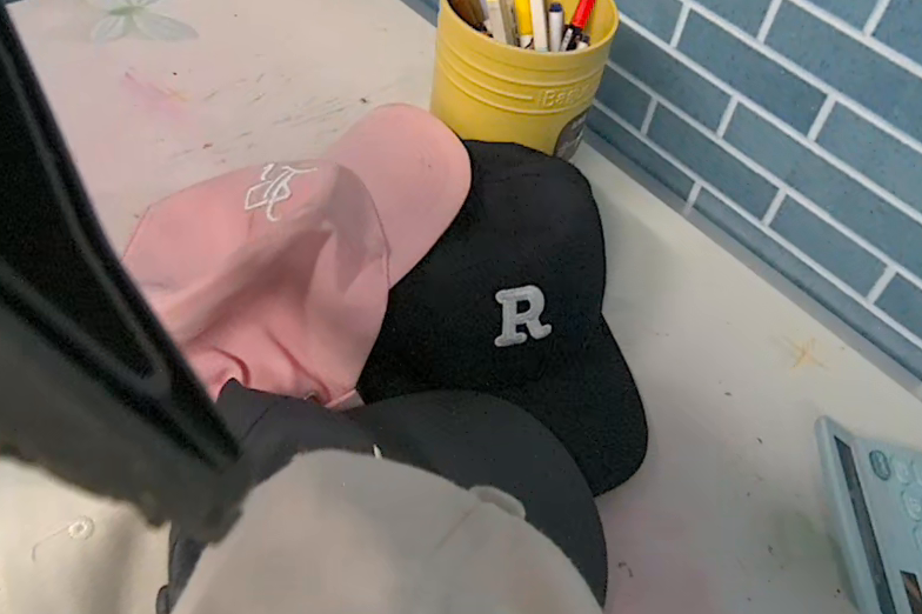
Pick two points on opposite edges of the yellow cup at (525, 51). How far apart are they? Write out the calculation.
True size ≈ 10.7 cm
Opposite edges: (437, 34), (603, 67)
Apparent size = √((603 - 437)² + (67 - 34)²) = 169 px
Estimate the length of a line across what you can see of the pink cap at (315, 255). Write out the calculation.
True size ≈ 12.9 cm
Opposite edges: (276, 162), (362, 367)
Apparent size = √((362 - 276)² + (367 - 162)²) = 222 px
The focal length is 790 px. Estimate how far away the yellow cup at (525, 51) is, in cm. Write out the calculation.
Depth = focal length · true size / apparent size = 790 · 10.7 / 169 = 50.0 cm
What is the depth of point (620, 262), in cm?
60.1
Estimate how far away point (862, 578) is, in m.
0.425
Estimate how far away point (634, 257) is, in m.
0.606
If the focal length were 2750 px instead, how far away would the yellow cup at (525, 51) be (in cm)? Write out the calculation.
Depth = focal length · true size / apparent size = 2750 · 10.7 / 169 = 174.1 cm
